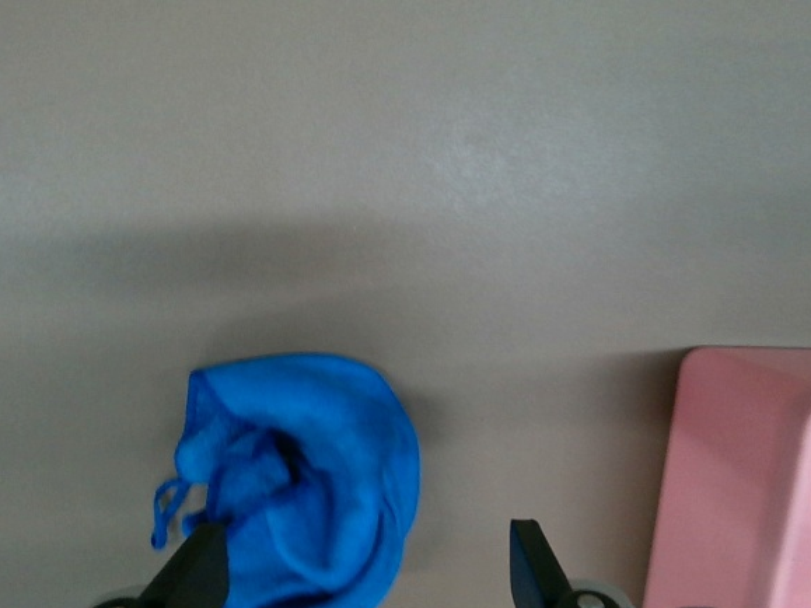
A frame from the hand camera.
Question: How distant is the wad at (364, 568) from the gripper fingertips, in millimetres? A rough figure will do. Leave out the unit.
Answer: 107

